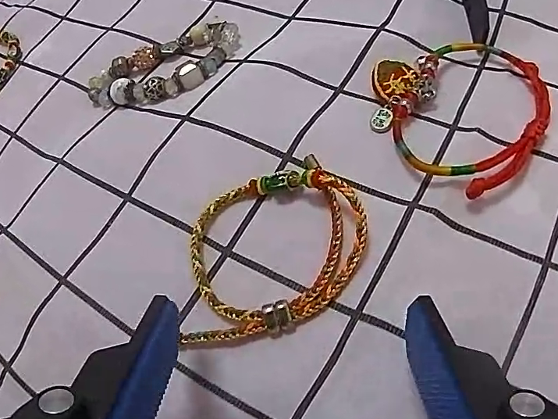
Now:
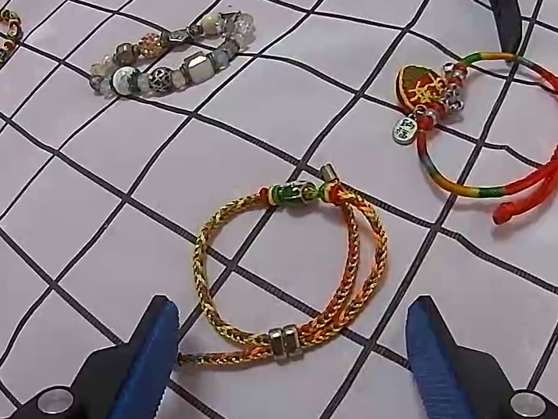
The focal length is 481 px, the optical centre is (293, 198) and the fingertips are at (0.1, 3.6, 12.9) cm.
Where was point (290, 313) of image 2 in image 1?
[281, 291]
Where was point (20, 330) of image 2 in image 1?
[33, 323]
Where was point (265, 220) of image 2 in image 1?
[256, 208]
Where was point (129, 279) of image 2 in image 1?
[133, 271]
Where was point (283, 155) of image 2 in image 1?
[270, 149]
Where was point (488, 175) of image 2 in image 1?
[460, 155]
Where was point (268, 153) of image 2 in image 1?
[256, 148]
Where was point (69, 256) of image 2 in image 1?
[77, 253]
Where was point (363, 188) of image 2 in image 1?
[343, 173]
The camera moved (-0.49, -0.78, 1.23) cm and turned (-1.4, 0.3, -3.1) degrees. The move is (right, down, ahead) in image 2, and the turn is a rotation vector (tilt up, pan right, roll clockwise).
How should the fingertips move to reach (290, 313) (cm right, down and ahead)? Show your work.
In image 1: (281, 291)
Lens distortion: small
Corrected for the turn = (281, 291) rotated by (1.4, -0.3, 3.1) degrees = (274, 278)
Parallax in y = 278 - 313 = -35 px
Pixels from centre = 278 - 198 = 80 px
Depth = (focal length × move down - pixels from centre × move ahead) / parallax = (481 × (-0.78) - 80 × 1.23) / (-35) = (-375.18 - 98.4) / (-35) = -473.58 / (-35) = 13.5 cm
Right of the camera = (x - centre x) × depth / focal length = (290 - 293) × 13.5 / 481 = -0.1 cm
Down from the camera = (y - centre y) × depth / focal length = (313 - 198) × 13.5 / 481 = 3.2 cm
From the fingertips = (right, down, depth) - fingertips = (-0.1, 3.2, 13.5) - (0.1, 3.6, 12.9) = (-0.2, -0.4, 0.6) cm
Would closing now pinch that exact spot? maybe
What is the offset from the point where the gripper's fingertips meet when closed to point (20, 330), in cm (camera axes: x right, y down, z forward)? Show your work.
In image 1: (33, 323)
Lens distortion: too large to triangulate
Depth ≈ 14.1 cm
Right of the camera ≈ -9.3 cm
Down from the camera ≈ 4.5 cm
From the fingertips = (right, down, depth) - fingertips = (-9.3, 4.5, 14.1) - (0.1, 3.6, 12.9) = (-9.4, 0.9, 1.2) cm
Would closing now pinch that exact spot? no
